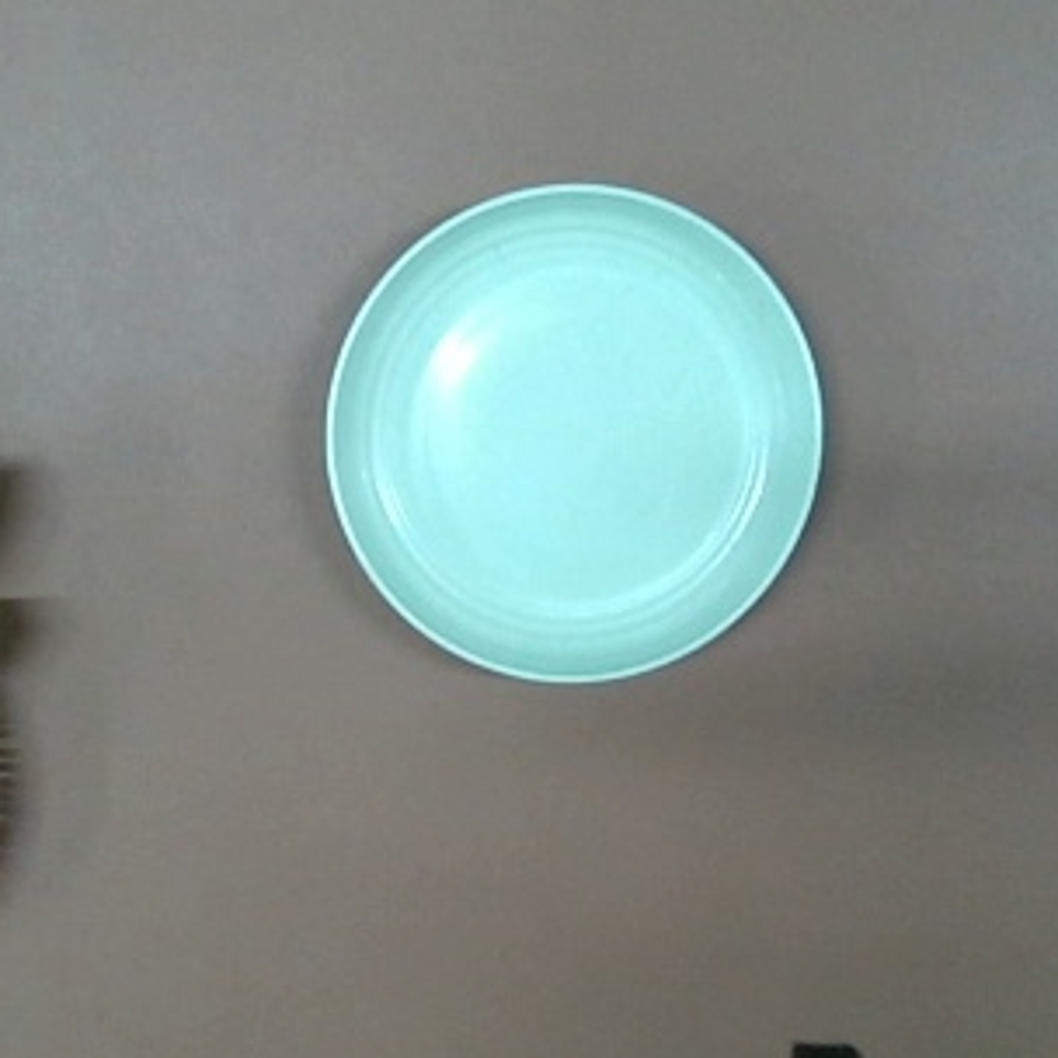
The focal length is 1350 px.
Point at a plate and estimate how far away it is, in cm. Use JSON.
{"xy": [572, 401], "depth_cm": 55.5}
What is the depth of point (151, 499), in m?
0.572
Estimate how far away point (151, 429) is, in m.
0.567
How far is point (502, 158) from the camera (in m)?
0.544
